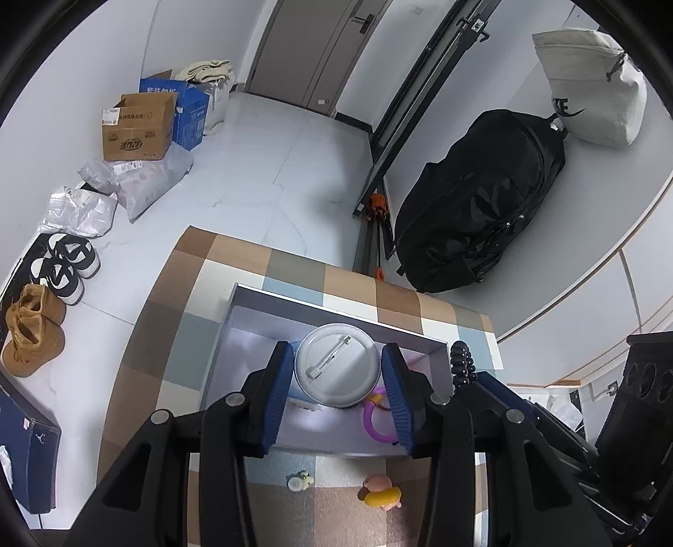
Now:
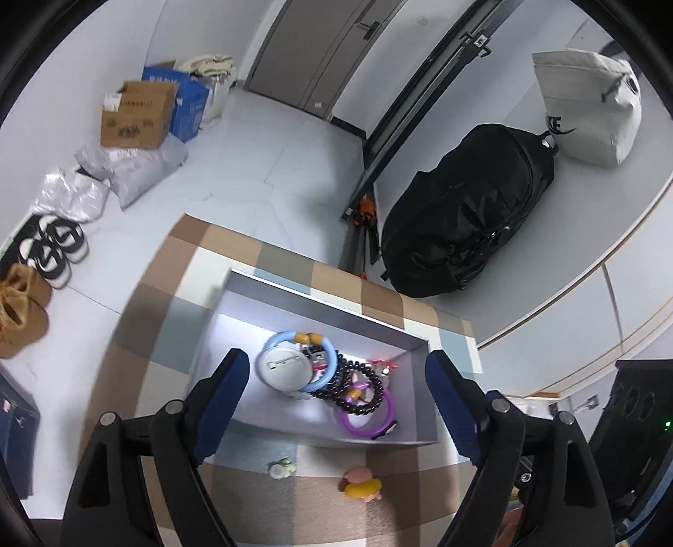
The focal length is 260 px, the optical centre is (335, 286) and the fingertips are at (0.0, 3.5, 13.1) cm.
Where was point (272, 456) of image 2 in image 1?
[290, 469]
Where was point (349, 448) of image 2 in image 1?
[368, 456]
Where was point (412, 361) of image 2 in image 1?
[431, 364]
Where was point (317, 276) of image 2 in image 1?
[330, 280]
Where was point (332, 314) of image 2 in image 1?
[345, 323]
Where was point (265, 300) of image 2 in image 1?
[275, 312]
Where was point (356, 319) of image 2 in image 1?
[370, 326]
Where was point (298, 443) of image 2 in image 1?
[316, 454]
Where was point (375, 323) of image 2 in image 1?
[391, 329]
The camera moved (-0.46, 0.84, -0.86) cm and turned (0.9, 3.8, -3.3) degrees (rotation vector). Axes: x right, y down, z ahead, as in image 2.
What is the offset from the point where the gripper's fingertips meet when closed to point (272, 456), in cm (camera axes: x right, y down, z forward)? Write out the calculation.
In image 1: (290, 469)
Lens distortion: too large to triangulate
Estimated depth ≈ 16.0 cm
Right of the camera ≈ -4.7 cm
Down from the camera ≈ 12.6 cm
From the fingertips = (right, down, depth) − fingertips = (-4.7, 12.6, 16.0) − (0.0, 3.5, 13.1) = (-4.7, 9.1, 2.9) cm
Between the fingers? no
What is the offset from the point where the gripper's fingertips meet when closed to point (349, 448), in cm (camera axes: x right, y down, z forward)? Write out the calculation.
In image 1: (368, 456)
Lens distortion: too large to triangulate
Estimated depth ≈ 17.1 cm
Right of the camera ≈ 1.1 cm
Down from the camera ≈ 12.3 cm
From the fingertips = (right, down, depth) − fingertips = (1.1, 12.3, 17.1) − (0.0, 3.5, 13.1) = (1.1, 8.8, 4.0) cm
Between the fingers? no
